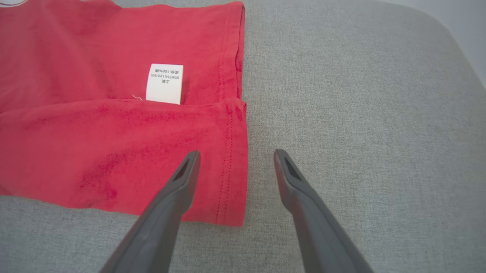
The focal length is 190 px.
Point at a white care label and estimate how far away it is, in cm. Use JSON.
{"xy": [164, 82], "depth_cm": 15.7}
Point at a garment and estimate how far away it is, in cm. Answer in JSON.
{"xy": [97, 144], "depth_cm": 14.8}
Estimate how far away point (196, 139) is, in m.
0.15
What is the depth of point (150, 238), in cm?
6.1
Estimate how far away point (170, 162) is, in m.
0.15
